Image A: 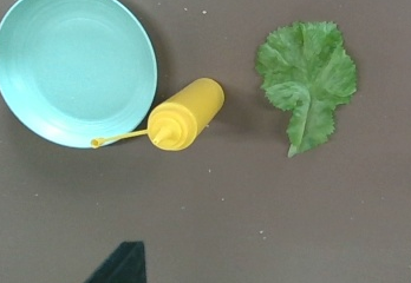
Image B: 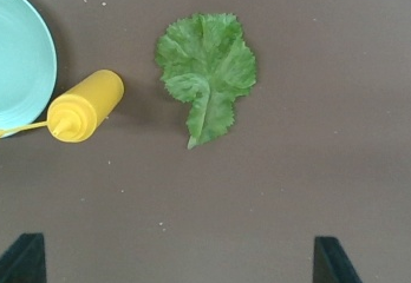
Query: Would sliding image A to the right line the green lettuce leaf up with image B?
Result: no
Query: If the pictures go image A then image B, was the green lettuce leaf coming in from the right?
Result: yes
